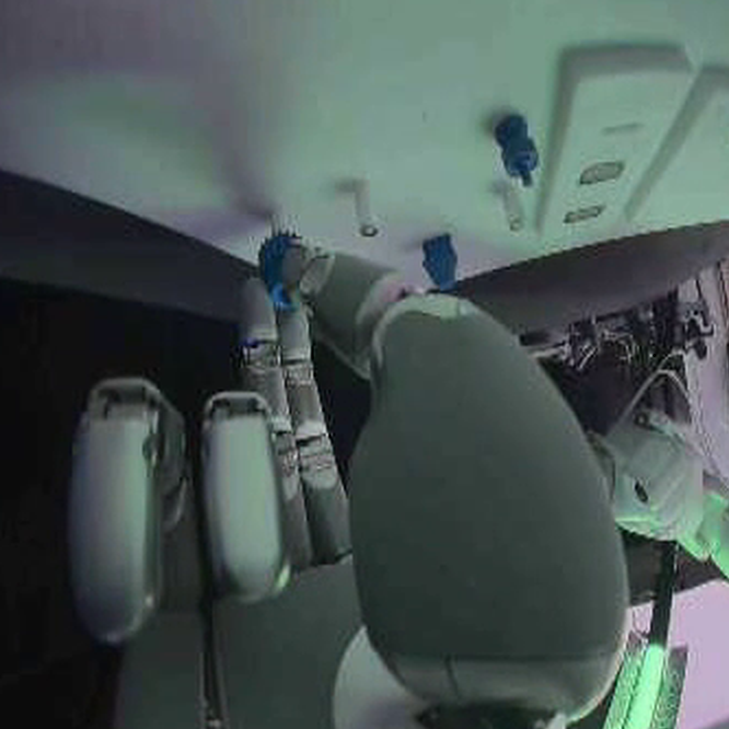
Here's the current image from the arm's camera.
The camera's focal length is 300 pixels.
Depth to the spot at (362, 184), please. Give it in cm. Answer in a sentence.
The photo places the spot at (362, 184) at a depth of 12.2 centimetres.
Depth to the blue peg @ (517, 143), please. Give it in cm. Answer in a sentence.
The photo places the blue peg @ (517, 143) at a depth of 9.4 centimetres.
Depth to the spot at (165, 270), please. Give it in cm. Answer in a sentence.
The photo places the spot at (165, 270) at a depth of 14.9 centimetres.
